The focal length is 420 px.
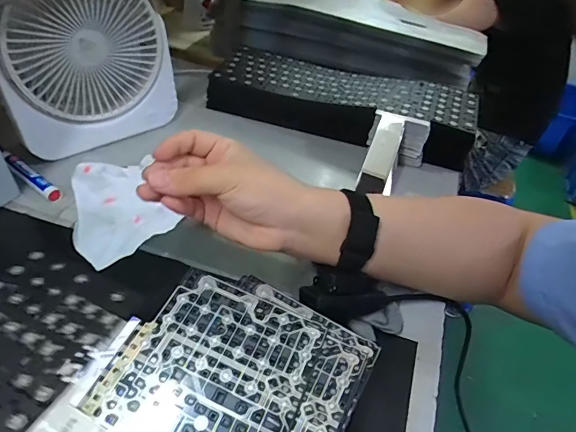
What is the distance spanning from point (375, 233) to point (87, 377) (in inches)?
9.19

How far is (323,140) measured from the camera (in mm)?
602

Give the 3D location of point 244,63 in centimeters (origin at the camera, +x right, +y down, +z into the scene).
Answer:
(-6.7, -23.3, 64.3)

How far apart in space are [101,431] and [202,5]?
776 mm

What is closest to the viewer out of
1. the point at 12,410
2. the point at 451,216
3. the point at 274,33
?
the point at 12,410

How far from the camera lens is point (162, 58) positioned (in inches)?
20.54

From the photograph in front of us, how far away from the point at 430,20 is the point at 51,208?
627 millimetres

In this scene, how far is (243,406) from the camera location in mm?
277

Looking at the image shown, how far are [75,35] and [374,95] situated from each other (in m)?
0.373

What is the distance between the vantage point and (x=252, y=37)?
28.87 inches

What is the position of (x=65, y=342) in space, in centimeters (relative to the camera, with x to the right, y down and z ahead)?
(-15.8, 9.0, 29.9)

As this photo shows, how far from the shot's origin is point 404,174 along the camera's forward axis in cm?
57.9

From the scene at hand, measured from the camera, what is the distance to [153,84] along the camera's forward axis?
53.6 cm

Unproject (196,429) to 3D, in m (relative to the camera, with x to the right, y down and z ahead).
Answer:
(-0.057, 0.134, 0.264)

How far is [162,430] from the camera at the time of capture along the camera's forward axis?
261 mm

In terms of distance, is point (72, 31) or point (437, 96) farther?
point (437, 96)

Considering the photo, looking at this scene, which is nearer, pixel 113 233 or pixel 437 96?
pixel 113 233

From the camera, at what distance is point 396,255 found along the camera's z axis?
0.363m

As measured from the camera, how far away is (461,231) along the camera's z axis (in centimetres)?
37.4

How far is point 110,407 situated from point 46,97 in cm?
35.6

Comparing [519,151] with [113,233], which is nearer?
[113,233]

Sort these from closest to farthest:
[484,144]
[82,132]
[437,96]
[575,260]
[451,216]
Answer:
1. [575,260]
2. [451,216]
3. [82,132]
4. [437,96]
5. [484,144]

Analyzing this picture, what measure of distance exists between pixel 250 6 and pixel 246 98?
203 mm
